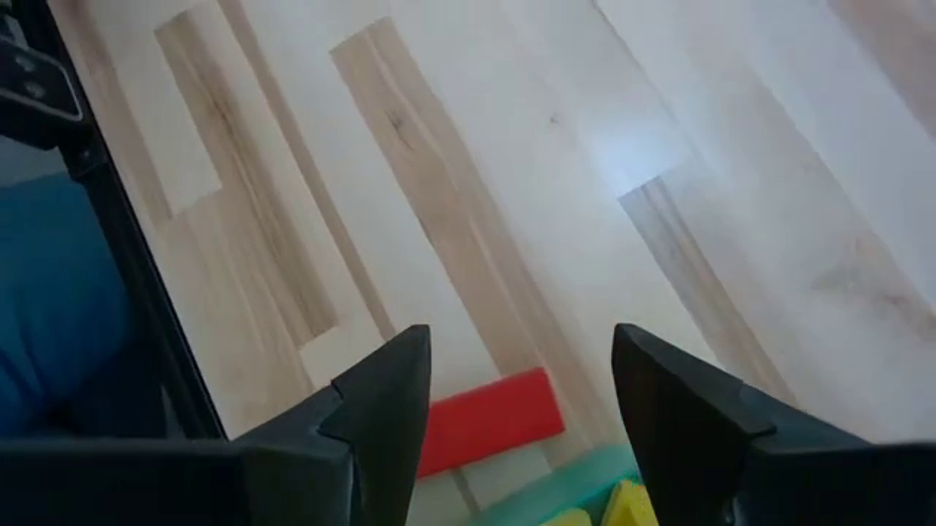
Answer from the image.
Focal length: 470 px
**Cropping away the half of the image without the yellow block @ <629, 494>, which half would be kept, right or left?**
Right

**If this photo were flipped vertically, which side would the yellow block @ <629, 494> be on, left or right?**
Right

